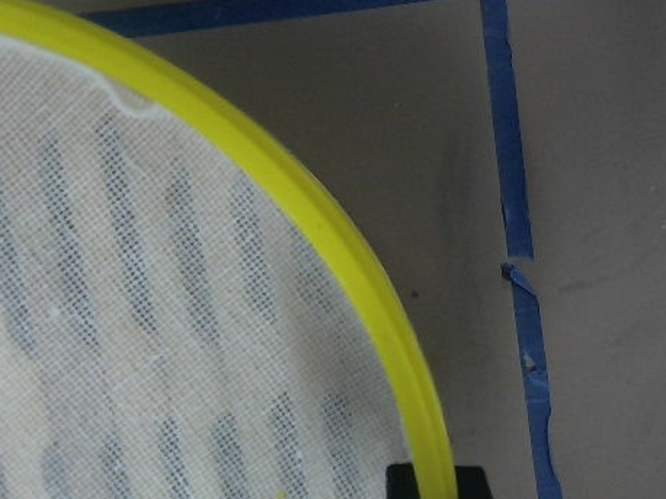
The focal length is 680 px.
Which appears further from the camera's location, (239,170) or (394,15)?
(394,15)

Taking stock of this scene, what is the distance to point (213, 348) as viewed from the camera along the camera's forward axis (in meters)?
0.16

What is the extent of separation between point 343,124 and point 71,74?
118 mm

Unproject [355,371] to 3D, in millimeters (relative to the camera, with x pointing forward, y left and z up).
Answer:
(154, -5, -28)

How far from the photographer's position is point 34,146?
0.15 m

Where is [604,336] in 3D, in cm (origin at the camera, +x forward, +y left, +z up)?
(25.8, -10.7, -3.4)

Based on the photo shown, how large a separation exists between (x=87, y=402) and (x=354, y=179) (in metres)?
0.12

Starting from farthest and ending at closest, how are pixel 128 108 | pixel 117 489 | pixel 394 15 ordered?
pixel 394 15 → pixel 117 489 → pixel 128 108

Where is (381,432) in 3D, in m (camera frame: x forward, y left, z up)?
(0.156, -0.011, -0.043)

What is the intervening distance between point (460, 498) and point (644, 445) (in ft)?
0.54

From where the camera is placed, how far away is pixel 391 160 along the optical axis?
249 mm

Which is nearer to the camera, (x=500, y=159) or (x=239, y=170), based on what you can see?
(x=239, y=170)

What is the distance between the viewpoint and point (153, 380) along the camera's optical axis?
0.16m

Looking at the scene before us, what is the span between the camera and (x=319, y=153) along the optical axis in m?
0.25

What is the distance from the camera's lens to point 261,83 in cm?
24.5

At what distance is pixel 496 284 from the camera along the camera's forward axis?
25.5 centimetres

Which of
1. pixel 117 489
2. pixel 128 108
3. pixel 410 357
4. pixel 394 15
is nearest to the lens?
pixel 410 357

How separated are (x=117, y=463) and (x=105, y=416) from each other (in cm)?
1.2

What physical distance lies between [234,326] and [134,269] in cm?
2.6

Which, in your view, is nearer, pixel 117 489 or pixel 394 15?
pixel 117 489

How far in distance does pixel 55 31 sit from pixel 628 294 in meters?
0.22

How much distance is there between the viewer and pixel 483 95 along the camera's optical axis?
24.8 centimetres

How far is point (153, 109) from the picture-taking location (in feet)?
0.48
